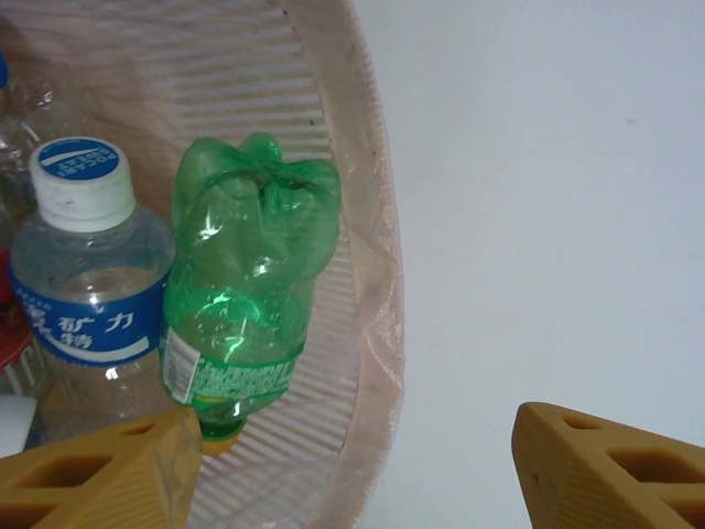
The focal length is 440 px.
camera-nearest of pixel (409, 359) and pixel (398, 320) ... Pixel (398, 320).
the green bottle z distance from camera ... 15.5 cm.
